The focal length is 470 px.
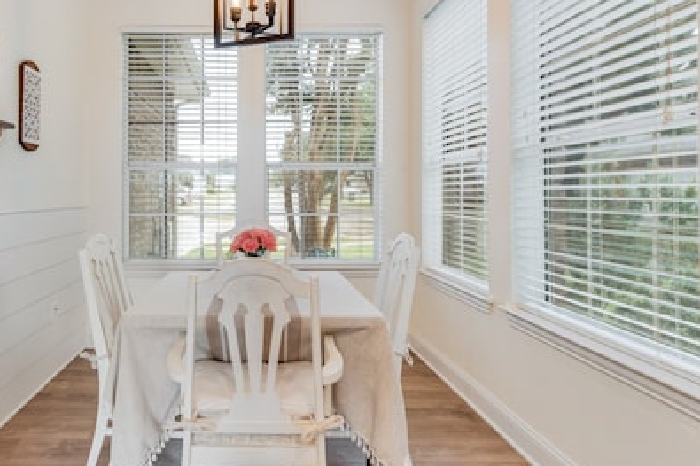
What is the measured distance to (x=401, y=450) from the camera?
1.65 m

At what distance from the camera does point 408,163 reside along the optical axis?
3.78 metres

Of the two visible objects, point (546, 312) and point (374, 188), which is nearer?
point (546, 312)

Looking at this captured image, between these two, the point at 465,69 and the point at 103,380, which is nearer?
the point at 103,380

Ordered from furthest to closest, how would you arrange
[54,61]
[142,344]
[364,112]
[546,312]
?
[364,112] > [54,61] > [546,312] > [142,344]

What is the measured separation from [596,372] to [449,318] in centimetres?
129

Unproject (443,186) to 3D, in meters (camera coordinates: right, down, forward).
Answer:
(0.60, -0.32, 3.32)

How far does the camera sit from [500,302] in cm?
253

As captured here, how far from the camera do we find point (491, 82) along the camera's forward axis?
8.37ft

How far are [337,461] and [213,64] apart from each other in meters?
2.82

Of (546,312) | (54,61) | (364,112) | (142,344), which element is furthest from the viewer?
(364,112)

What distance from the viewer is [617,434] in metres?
1.81

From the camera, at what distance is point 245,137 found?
11.6 ft

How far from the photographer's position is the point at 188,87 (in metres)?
3.44

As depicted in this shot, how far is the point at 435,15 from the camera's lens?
3312 mm

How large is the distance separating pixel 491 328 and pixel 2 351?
2471 mm

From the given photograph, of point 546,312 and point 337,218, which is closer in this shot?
point 546,312

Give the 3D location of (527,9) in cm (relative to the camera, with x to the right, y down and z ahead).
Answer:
(78, -102, 226)

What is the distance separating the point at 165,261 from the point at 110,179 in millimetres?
761

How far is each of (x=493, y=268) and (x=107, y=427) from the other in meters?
1.95

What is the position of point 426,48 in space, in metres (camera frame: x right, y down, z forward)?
(0.51, -1.32, 3.43)

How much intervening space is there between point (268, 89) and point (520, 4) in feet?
6.19

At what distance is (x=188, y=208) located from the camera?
139 inches
